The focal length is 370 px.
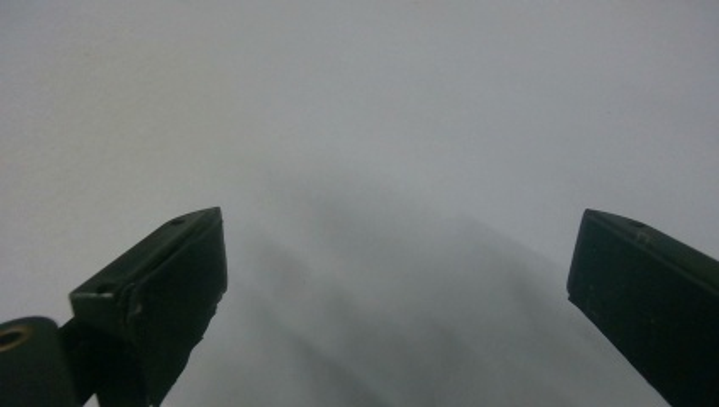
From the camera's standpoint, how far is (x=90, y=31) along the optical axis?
0.222m

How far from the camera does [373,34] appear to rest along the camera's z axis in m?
0.224

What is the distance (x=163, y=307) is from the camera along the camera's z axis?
62 mm

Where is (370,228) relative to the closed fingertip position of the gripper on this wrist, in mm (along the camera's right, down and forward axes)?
(-4, 4, 36)

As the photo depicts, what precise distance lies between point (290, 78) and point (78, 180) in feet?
0.362

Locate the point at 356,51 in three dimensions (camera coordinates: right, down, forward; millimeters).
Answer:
(-1, -88, 215)

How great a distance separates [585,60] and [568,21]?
0.042 meters

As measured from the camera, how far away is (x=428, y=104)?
190 mm

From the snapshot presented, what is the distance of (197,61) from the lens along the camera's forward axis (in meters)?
0.207

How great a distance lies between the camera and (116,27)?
0.734ft

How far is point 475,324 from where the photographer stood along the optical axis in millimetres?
128

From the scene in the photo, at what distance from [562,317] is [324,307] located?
0.084m

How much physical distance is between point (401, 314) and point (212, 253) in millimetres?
74

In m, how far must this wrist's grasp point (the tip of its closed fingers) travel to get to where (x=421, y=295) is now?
0.037

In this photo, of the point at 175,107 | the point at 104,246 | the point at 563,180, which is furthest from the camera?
the point at 175,107

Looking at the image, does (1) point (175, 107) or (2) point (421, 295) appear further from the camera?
(1) point (175, 107)

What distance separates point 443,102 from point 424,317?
4.46 inches

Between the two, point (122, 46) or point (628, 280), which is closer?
point (628, 280)

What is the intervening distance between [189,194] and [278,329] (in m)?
0.072

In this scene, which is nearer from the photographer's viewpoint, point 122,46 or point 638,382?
point 638,382

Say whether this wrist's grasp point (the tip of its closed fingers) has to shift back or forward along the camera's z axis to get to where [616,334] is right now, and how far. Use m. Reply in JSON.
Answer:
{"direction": "back", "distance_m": 0.033}

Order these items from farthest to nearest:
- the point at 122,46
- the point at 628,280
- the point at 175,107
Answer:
the point at 122,46 → the point at 175,107 → the point at 628,280

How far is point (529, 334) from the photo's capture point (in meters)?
0.126

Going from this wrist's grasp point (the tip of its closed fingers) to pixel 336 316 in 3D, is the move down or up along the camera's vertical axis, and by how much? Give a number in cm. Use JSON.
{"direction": "down", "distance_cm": 3.3}

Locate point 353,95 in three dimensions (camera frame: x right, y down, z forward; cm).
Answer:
(-0.3, -5.6, 19.3)

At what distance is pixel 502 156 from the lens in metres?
0.171

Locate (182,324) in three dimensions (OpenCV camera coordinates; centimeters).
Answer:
(-3.3, 2.2, 6.8)
